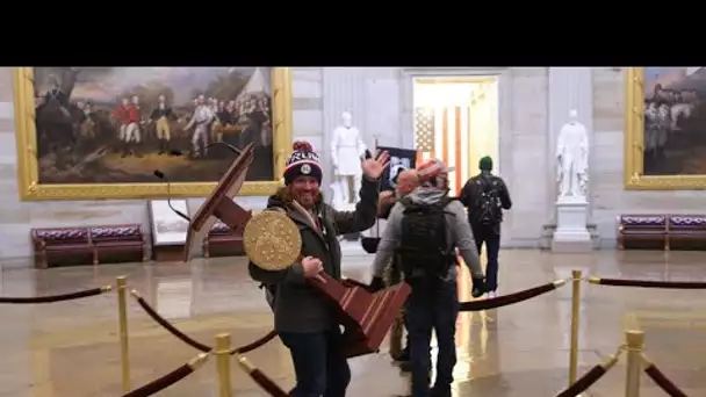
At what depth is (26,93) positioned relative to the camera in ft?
45.1

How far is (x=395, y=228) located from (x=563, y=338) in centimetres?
319

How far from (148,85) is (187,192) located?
243 cm

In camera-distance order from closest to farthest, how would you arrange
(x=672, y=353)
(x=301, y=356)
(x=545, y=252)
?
1. (x=301, y=356)
2. (x=672, y=353)
3. (x=545, y=252)

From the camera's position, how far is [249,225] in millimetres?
3496

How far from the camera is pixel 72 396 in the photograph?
18.4 ft

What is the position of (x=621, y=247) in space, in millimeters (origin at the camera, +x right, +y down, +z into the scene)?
(5690, 1045, 14586)

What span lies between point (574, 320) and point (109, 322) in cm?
559

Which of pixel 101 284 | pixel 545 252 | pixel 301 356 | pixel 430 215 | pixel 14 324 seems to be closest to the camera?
pixel 301 356

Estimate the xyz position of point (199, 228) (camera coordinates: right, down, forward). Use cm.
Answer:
(-78, 15, 351)

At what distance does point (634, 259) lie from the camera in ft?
42.9

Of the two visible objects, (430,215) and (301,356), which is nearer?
(301,356)

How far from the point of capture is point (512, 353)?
6.59 meters

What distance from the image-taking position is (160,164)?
1474 cm

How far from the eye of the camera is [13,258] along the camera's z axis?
45.4ft

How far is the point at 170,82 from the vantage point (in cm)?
1480

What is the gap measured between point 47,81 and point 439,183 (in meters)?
11.6

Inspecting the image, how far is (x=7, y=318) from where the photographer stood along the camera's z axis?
28.2 feet

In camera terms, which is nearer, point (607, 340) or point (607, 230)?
point (607, 340)

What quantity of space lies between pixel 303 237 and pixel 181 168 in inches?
456

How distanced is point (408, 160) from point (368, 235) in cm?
327

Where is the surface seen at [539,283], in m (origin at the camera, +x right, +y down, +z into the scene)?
(2.81, 1.29, 10.40)

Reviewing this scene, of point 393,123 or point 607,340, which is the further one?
point 393,123
